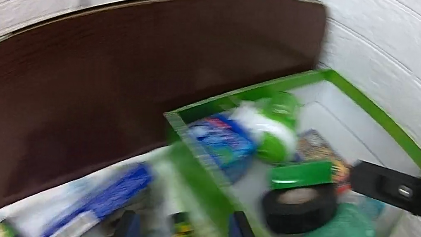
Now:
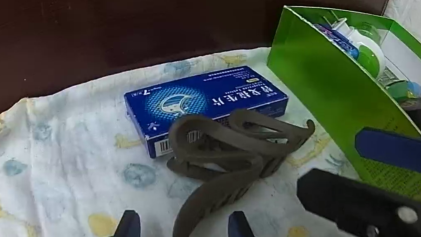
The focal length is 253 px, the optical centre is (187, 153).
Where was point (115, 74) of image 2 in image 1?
[32, 195]
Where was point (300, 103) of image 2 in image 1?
[194, 201]
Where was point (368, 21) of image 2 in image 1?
[290, 87]
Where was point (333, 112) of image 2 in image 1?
[215, 216]
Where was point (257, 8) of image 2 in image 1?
[143, 119]
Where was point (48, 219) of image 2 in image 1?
out of view
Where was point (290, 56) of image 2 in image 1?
[180, 159]
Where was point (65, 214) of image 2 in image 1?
out of view
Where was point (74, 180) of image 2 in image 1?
out of view
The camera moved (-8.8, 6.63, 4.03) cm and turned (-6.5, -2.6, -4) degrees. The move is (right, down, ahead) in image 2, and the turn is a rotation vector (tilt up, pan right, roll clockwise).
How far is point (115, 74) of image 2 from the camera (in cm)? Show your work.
Match in image 1: (32, 195)
Lens distortion: too large to triangulate
Depth ≈ 18.0 cm
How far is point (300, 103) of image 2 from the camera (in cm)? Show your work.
Match in image 1: (194, 201)
Lens distortion: too large to triangulate
Depth ≈ 21.3 cm
